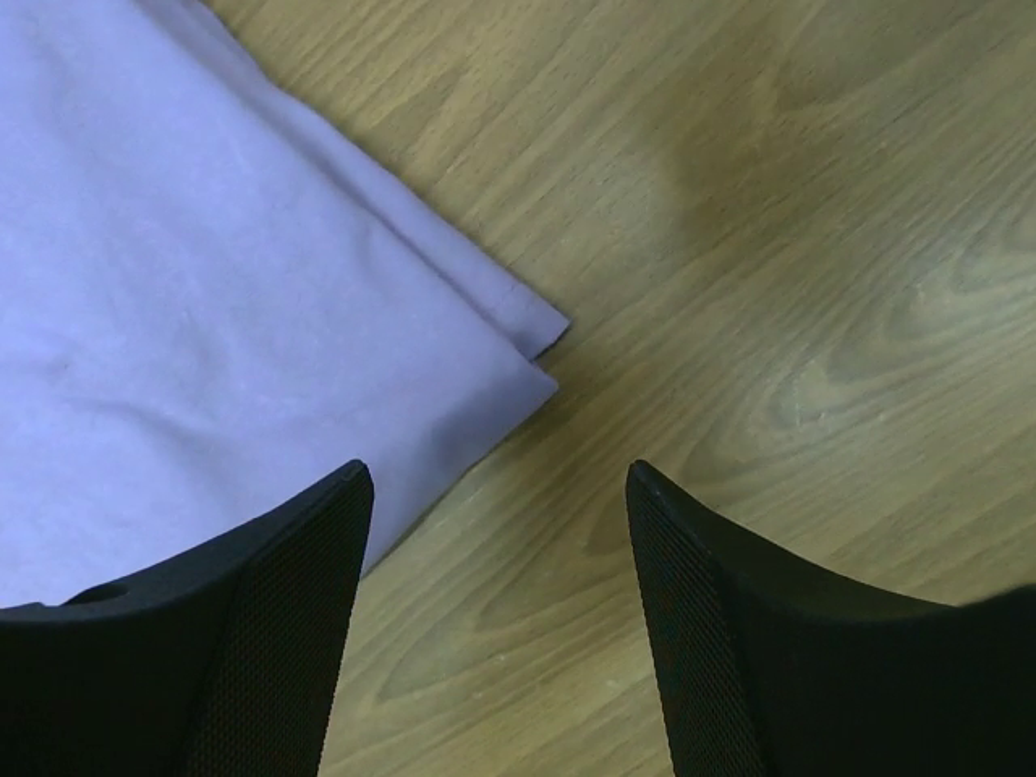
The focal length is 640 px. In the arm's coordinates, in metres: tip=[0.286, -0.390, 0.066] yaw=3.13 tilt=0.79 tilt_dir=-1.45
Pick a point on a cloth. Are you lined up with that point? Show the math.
Cloth: pixel (238, 314)
Where the gripper would land, going straight down: (522, 444)
Error right in the picture ≈ -0.078 m
Error up in the picture ≈ 0.040 m
Picture right, in the arm's axes = (cos(yaw), sin(yaw)) = (cos(3.13), sin(3.13)) = (-1.000, 0.012)
Picture up, in the arm's axes = (-sin(yaw), cos(yaw)) = (-0.012, -1.000)
Move = error right · picture right + error up · picture up = -0.078 · (-1.000, 0.012) + 0.040 · (-0.012, -1.000) = (0.078, -0.041) m
Goal = tip + move = (0.286, -0.390) + (0.078, -0.041) = (0.364, -0.431) m
Distance to move = √(0.078² + (-0.041)²) = 0.088 m
Lined up (within 0.02 m)? 0.088 ≥ 0.02, so no
